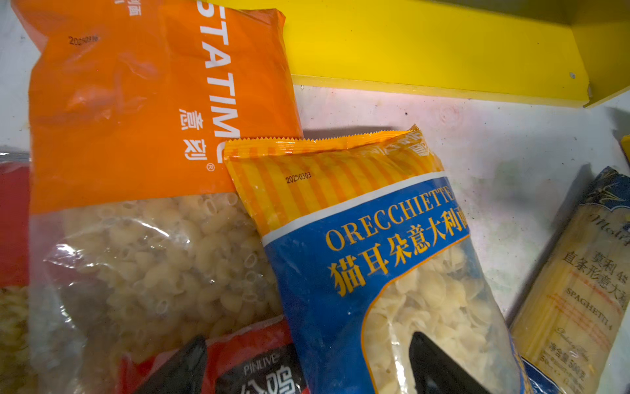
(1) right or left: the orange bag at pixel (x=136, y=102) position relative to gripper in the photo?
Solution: left
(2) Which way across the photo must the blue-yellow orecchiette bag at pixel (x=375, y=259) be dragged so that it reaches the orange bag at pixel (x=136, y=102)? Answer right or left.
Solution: left
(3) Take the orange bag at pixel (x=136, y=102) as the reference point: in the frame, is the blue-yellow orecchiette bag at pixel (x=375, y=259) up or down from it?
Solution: down
